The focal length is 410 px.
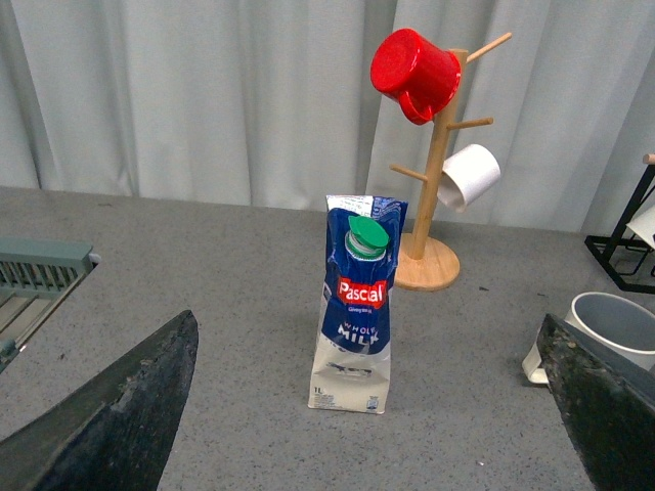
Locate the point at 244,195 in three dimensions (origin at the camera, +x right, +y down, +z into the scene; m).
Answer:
(-0.147, -0.099, 0.722)

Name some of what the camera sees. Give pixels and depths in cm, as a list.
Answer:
- cup (613,322): 41.8 cm

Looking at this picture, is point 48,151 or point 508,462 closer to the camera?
point 508,462

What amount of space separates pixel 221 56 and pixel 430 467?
1.923 feet

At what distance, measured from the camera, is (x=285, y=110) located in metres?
0.637

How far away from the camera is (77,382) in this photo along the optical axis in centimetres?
40.5

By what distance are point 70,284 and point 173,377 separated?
63.1cm

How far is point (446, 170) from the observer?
1.707 feet

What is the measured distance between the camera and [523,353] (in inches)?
18.59

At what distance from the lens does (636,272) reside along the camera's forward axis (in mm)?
610

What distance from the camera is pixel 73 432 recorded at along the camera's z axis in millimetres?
61

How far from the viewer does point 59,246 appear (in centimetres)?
59.1

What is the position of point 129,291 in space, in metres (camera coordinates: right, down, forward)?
(-0.254, 0.050, 0.523)

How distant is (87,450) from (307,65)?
61.0cm

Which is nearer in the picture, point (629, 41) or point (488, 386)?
point (488, 386)

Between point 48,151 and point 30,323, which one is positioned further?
point 48,151

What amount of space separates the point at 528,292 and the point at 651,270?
0.226m

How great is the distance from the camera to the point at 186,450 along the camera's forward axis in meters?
0.353
